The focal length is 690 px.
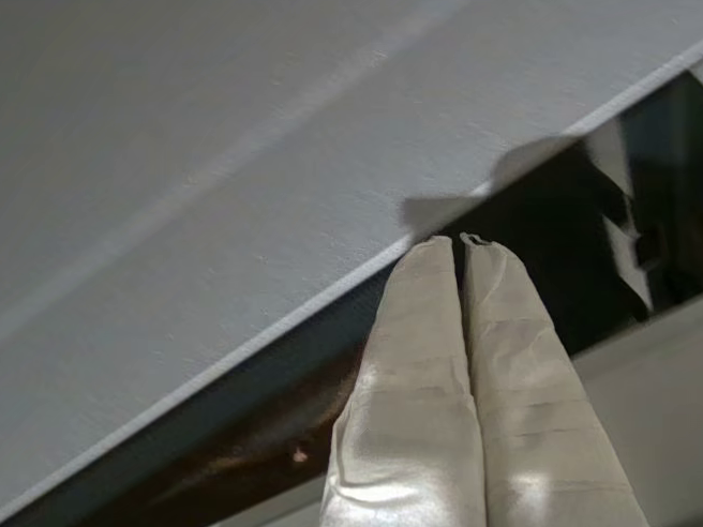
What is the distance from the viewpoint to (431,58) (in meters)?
0.11

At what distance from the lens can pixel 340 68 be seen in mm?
118

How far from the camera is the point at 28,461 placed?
0.400 feet

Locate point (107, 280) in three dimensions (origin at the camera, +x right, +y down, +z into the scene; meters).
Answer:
(-0.043, 0.003, 0.126)

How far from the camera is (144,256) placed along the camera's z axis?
4.87 inches

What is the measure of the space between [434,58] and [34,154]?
87 millimetres

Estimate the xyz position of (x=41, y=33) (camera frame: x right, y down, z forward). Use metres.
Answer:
(-0.069, -0.051, 0.161)

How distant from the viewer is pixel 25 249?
0.14 m

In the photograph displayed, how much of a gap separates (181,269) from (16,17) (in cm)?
9.1

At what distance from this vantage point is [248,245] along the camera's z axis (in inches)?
4.53

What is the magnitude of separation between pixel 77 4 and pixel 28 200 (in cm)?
4.7

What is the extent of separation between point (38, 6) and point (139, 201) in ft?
0.23

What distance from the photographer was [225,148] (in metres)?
0.12

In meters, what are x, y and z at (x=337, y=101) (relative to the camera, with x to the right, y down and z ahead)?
(-0.002, -0.027, 0.116)

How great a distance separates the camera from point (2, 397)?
12.8cm

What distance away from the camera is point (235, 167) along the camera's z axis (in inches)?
4.76
